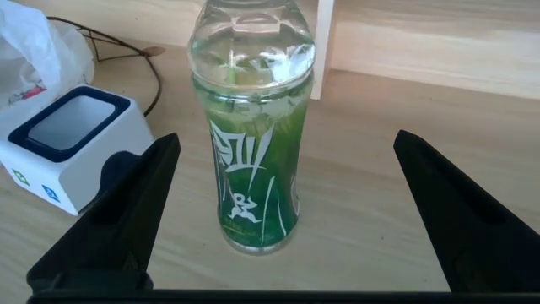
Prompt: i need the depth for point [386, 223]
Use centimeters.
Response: 25.0 cm

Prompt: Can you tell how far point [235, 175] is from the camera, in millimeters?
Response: 169 mm

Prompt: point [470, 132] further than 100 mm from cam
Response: Yes

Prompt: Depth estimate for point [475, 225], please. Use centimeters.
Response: 7.6 cm

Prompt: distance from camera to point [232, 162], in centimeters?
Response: 16.0 cm

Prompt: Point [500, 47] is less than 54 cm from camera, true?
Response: Yes

